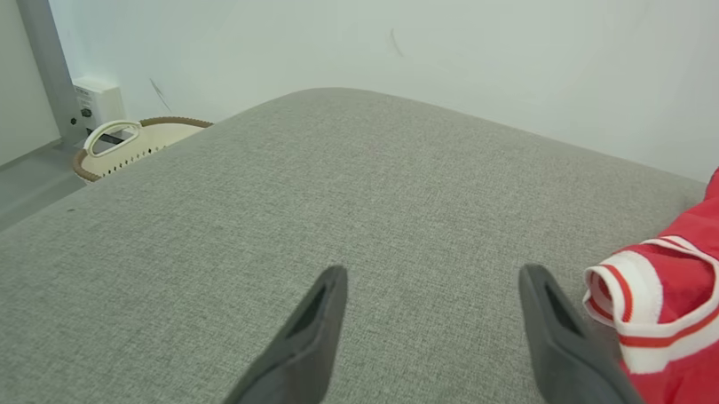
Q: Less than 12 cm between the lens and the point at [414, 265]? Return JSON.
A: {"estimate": false}
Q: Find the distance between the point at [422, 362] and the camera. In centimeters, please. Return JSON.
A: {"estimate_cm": 18.1}
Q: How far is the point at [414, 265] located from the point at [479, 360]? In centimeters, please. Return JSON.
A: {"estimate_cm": 6.2}
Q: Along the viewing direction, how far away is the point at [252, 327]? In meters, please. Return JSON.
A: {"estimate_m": 0.198}
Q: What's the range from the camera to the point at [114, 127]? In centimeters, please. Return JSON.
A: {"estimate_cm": 77.2}
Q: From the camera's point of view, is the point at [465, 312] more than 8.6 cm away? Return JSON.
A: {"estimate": true}
